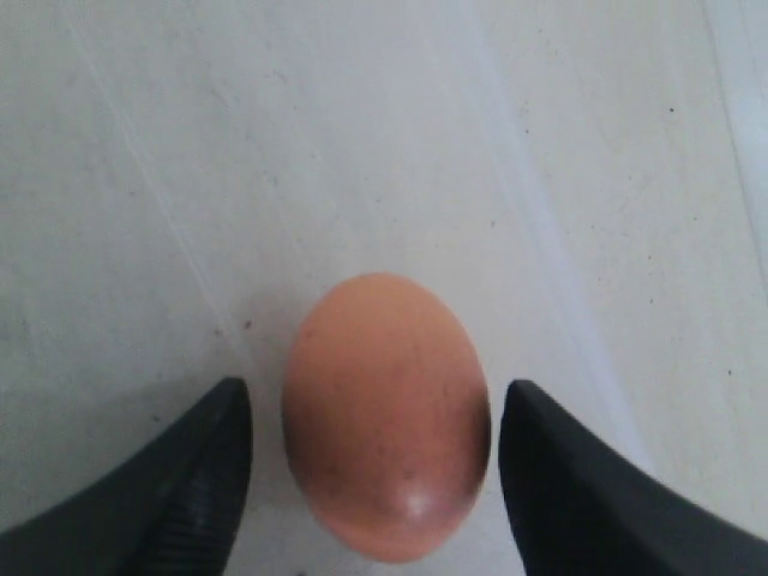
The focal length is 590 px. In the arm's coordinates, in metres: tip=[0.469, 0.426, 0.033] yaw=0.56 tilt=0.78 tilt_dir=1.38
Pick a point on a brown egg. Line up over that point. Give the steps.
Brown egg: pixel (388, 414)
Going straight down, the gripper lands at: (379, 420)
Error right in the picture ≈ -0.011 m
Error up in the picture ≈ 0.003 m
Picture right, in the arm's axes = (cos(yaw), sin(yaw)) = (cos(0.56), sin(0.56)) = (0.847, 0.531)
Picture up, in the arm's axes = (-sin(yaw), cos(yaw)) = (-0.531, 0.847)
Move = error right × picture right + error up × picture up = -0.011 × (0.847, 0.531) + 0.003 × (-0.531, 0.847) = (-0.011, -0.003) m
New position = tip + move = (0.469, 0.426) + (-0.011, -0.003) = (0.458, 0.423) m
Distance to move = √((-0.011)² + (-0.003)²) = 0.011 m
Already lined up (within 0.02 m)? 0.011 < 0.02, so yes
